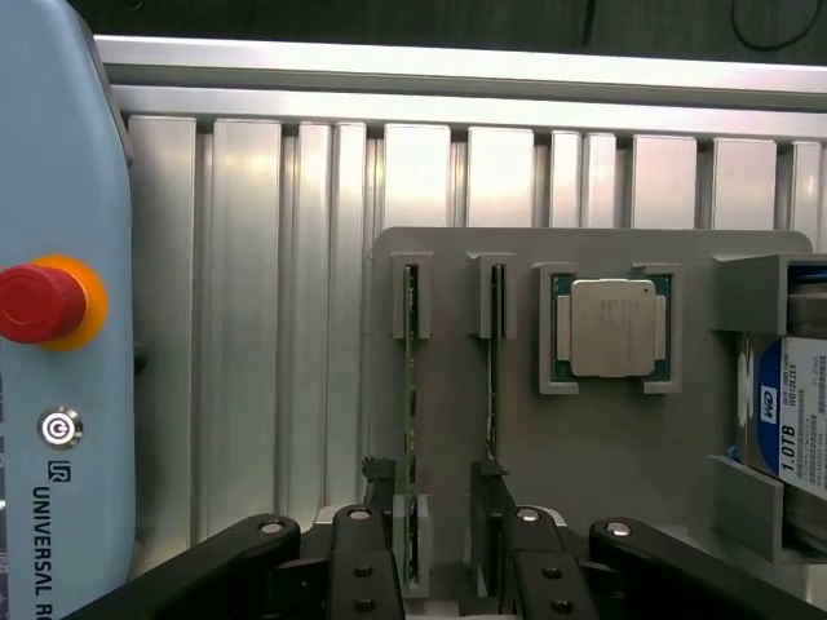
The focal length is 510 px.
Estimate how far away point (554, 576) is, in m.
0.089
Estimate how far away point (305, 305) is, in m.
0.240
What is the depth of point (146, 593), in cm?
8.1
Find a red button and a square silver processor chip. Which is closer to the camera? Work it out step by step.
Red button: at (41, 297), depth ≈ 17.9 cm
Square silver processor chip: at (613, 310), depth ≈ 22.2 cm
Depths: 17.9 < 22.2
Answer: red button
